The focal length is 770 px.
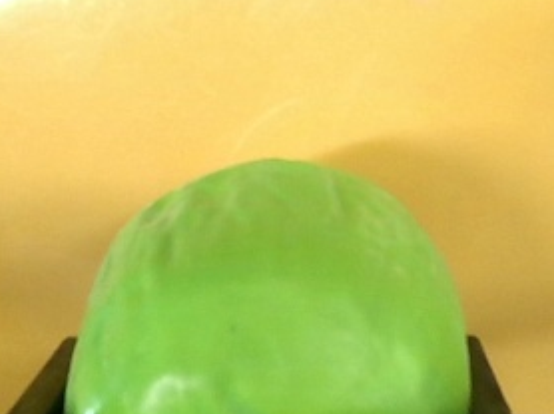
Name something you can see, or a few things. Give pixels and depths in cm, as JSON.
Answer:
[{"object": "apple", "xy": [268, 375], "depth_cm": 10.9}, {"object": "tray floor", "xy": [461, 26], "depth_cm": 17.5}]

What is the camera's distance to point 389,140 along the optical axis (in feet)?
0.61

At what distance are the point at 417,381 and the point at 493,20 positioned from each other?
95 mm

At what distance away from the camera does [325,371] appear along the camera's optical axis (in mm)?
110

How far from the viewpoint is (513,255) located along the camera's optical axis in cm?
18.7

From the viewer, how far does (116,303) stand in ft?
0.39

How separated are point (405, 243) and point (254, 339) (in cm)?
3.2

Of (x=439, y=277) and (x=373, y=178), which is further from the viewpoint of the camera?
(x=373, y=178)

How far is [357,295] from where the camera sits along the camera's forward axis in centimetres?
11.6

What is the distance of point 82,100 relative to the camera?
0.648 ft

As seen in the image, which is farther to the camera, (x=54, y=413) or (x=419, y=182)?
(x=419, y=182)

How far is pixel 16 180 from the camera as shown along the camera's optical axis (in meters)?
0.21

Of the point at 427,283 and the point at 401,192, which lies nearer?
the point at 427,283

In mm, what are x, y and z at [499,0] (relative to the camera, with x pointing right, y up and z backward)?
(51, 47, -171)

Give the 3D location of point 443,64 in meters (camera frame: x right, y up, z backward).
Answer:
(0.039, 0.034, -0.178)

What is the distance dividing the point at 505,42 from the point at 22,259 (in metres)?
0.14

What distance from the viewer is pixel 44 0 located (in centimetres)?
19.2
